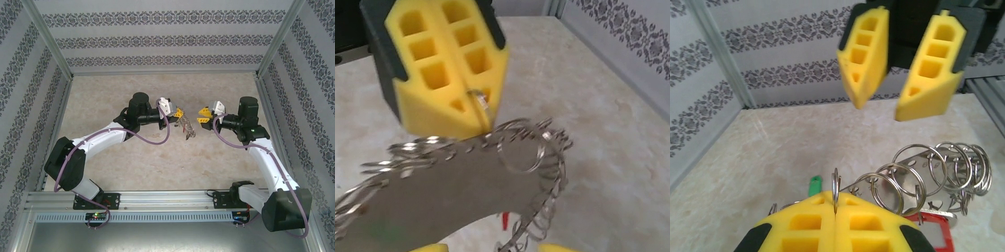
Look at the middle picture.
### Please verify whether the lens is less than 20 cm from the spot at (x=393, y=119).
no

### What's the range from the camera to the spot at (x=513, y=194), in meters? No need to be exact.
0.16 m

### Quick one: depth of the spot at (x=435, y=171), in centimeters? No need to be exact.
13 cm

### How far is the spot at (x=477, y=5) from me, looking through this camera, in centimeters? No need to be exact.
15 cm

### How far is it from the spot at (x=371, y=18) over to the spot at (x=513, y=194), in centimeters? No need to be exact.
10 cm

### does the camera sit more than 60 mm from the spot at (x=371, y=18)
yes

